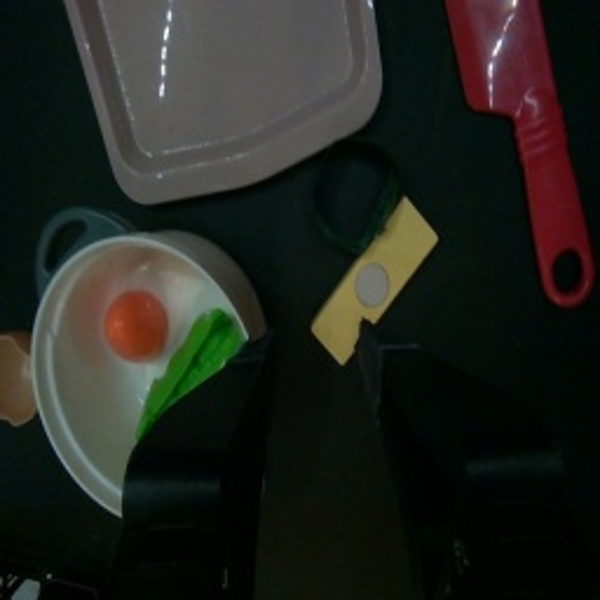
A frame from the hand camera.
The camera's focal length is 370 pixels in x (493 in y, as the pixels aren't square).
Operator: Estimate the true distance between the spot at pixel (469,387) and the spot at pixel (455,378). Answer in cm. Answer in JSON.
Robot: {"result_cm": 0.6}
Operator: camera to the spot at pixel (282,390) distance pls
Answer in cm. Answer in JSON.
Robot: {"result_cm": 26.1}
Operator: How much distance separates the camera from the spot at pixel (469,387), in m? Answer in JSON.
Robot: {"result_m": 0.090}
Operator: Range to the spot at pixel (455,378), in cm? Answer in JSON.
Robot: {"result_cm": 9.5}
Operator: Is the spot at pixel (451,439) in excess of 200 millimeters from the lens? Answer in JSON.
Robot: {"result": false}
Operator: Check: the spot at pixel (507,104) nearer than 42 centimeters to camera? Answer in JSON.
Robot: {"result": true}
